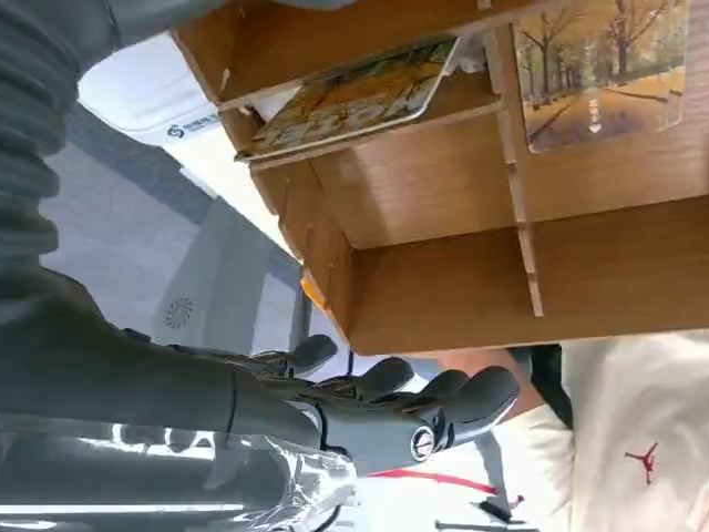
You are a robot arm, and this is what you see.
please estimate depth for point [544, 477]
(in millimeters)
The distance from the camera to point [544, 477] is 717 millimeters.

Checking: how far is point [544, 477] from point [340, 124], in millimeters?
Measured point to point, point [544, 477] and point [340, 124] are 755 millimeters apart.

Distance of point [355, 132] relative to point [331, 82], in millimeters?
The distance from point [331, 82] to point [355, 132] is 47 millimeters.

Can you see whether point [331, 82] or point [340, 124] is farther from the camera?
Measured from the camera, the farther of point [331, 82] and point [340, 124] is point [331, 82].

